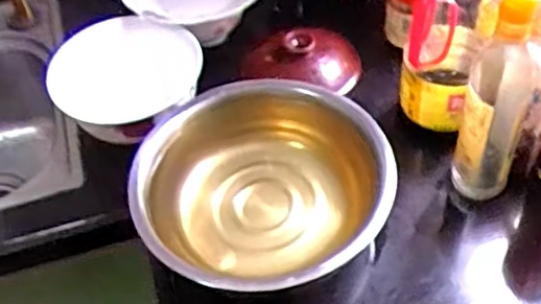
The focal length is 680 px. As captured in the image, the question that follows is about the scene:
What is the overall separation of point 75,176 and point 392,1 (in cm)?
45.4

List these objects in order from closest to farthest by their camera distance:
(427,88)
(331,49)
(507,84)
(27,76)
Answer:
(507,84) < (427,88) < (331,49) < (27,76)

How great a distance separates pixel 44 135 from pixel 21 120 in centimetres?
4.9

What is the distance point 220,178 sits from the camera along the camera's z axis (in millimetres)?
757

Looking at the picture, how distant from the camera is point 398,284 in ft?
2.273

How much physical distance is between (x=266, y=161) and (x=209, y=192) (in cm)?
7.8

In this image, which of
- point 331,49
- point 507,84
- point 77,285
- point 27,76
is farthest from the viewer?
point 27,76

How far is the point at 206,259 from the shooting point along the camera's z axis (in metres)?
0.708

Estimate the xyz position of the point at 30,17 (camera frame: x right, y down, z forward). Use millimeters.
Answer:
(-401, -225, 1149)

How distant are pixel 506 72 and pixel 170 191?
1.214 ft

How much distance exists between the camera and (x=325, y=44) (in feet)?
2.965

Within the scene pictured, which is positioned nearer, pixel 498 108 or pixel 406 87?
pixel 498 108

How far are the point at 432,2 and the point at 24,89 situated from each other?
2.390 feet

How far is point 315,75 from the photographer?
34.56 inches

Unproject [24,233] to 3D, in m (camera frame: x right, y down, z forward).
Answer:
(-0.294, 0.097, 0.815)

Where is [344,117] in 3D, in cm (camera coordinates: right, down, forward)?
(8.2, -3.9, 75.9)

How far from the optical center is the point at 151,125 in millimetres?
783

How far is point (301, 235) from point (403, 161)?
22.4cm

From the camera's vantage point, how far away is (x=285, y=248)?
0.698 metres

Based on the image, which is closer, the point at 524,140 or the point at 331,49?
the point at 524,140

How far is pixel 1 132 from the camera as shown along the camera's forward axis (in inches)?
47.18

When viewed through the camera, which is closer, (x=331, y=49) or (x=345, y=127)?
(x=345, y=127)

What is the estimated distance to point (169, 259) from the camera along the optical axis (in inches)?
25.68
